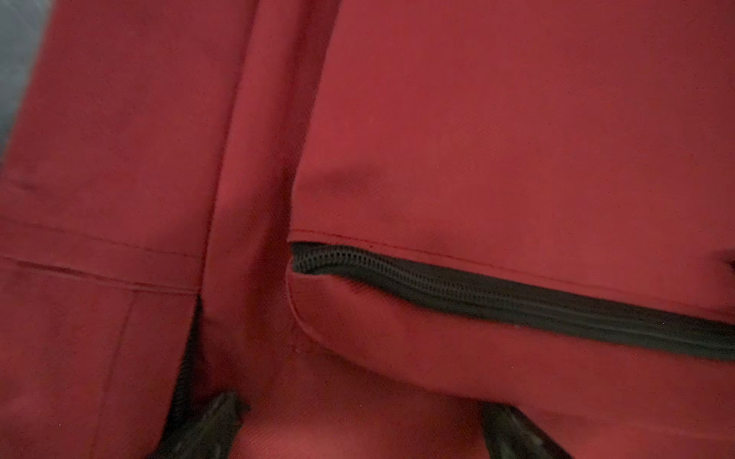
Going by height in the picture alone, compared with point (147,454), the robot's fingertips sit higher.
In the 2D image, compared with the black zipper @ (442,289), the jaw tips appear lower.
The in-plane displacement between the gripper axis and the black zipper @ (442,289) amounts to 27 mm to the right and 32 mm up.
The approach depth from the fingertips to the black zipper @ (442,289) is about 7 mm.
